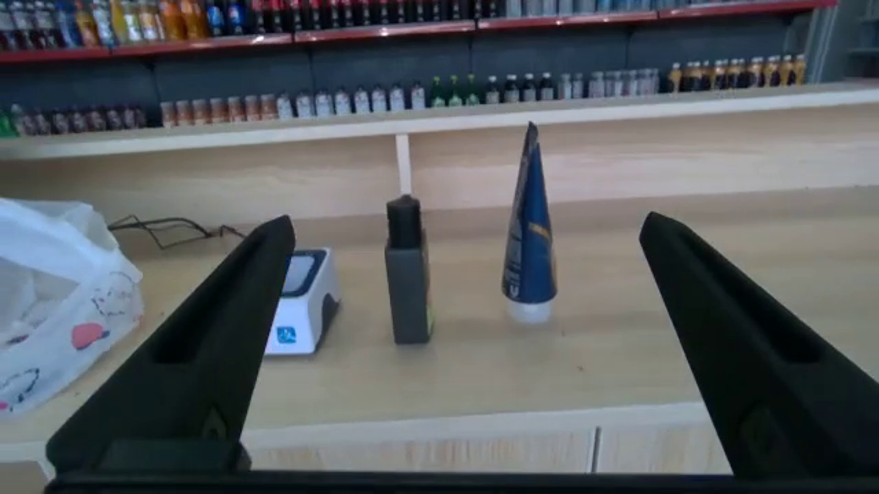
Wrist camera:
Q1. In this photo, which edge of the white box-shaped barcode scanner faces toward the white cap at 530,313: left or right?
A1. right

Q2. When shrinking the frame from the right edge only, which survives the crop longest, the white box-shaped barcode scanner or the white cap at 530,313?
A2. the white box-shaped barcode scanner

